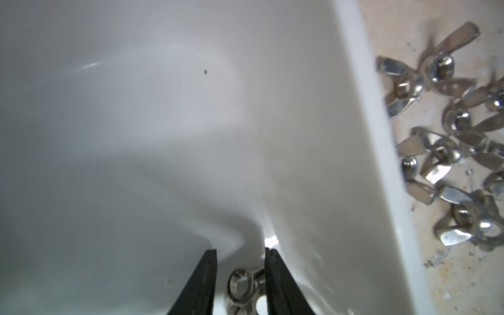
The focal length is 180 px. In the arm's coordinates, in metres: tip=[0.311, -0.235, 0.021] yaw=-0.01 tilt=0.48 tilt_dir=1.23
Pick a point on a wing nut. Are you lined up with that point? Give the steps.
Wing nut: at (242, 287)
Going straight down, the gripper lands at: (244, 253)
Gap right in the picture ≈ -0.003 m
Gap up in the picture ≈ -0.013 m
Picture right, in the arm's axes = (cos(yaw), sin(yaw)) = (cos(-0.01), sin(-0.01)) = (1.000, -0.010)
Picture up, in the arm's axes = (-sin(yaw), cos(yaw)) = (0.010, 1.000)
Move = gap right × picture right + gap up × picture up = -0.003 × (1.000, -0.010) + (-0.013) × (0.010, 1.000) = (-0.003, -0.013) m
Goal = tip + move = (0.311, -0.235) + (-0.003, -0.013) = (0.308, -0.248) m
Length of the move = √((-0.003)² + (-0.013)²) = 0.013 m
Lined up (within 0.02 m)? 0.013 < 0.02, so yes
